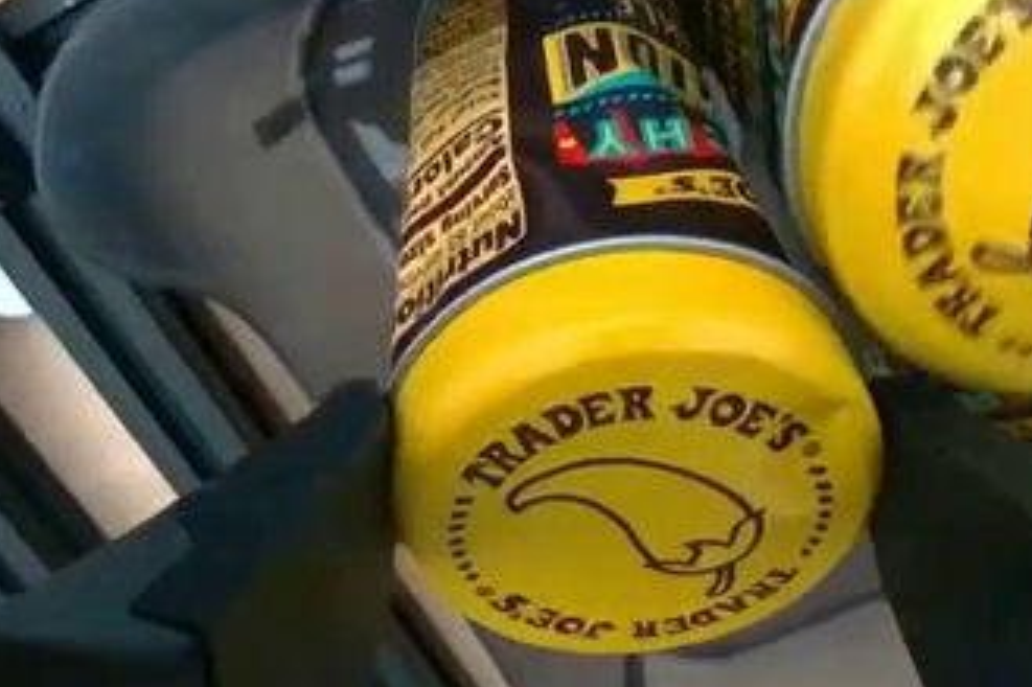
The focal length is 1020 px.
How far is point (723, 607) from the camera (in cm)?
9.9
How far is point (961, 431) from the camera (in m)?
0.091
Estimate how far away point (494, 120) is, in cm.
11.8
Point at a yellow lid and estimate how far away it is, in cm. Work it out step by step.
Pixel: (635, 415)
Endpoints: (398, 456), (881, 444)
Size in the image = √((881 − 398)² + (456 − 444)²) = 483 px
True size ≈ 4.2 cm
Depth = focal length × true size ÷ size in the image = 1020 × 4.2 ÷ 483 = 8.9 cm
